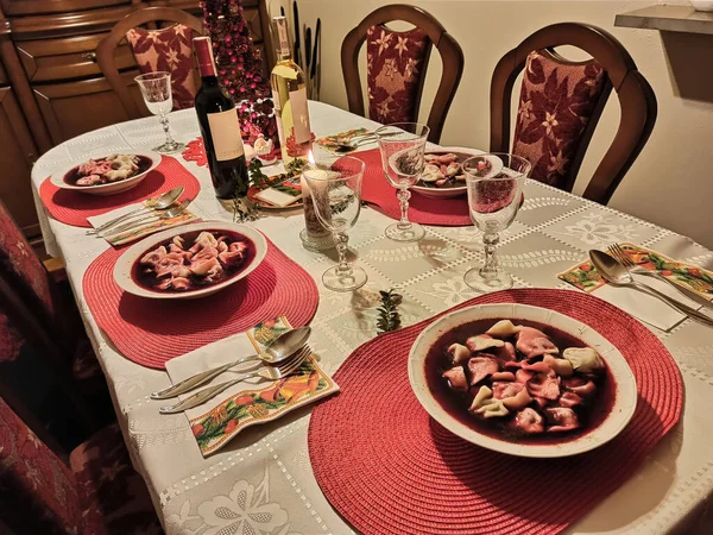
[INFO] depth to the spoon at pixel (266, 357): 89.1 centimeters
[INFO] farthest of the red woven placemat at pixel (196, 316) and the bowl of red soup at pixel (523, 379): the red woven placemat
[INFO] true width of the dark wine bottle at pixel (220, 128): 6.7 centimeters
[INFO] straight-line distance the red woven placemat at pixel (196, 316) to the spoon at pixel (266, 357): 16.3 centimeters
